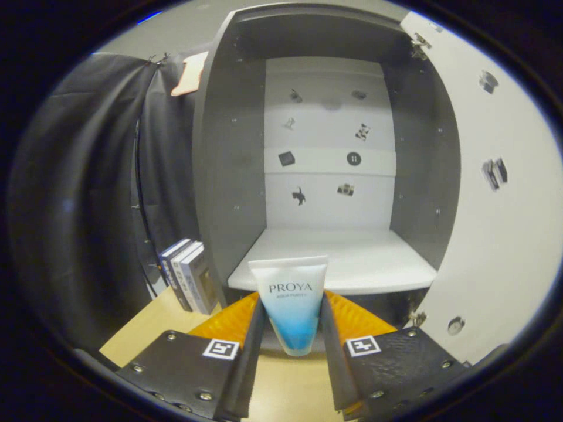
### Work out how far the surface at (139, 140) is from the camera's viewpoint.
61.4 cm.

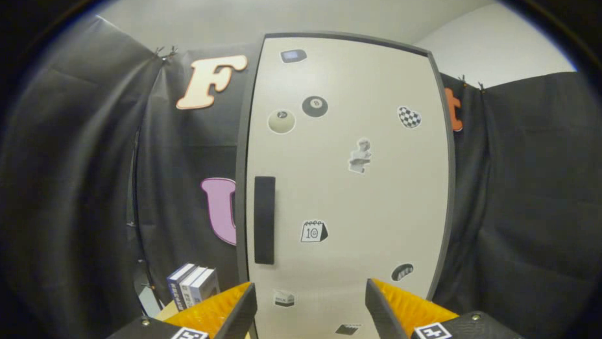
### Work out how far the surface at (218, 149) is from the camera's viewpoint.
78.1 cm.

